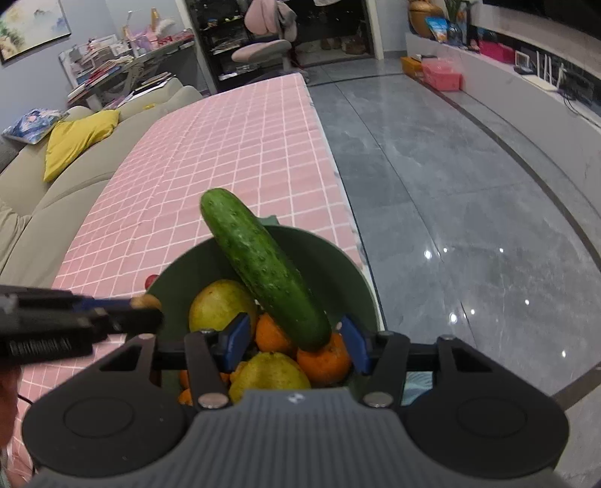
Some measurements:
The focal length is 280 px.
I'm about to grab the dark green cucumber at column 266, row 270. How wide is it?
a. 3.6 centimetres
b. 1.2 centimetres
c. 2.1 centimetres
a

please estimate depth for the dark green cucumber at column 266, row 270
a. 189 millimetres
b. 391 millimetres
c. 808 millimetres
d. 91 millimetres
a

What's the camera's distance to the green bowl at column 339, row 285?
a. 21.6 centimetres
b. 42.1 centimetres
a

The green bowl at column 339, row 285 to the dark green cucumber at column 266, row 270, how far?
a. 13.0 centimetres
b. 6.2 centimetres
b

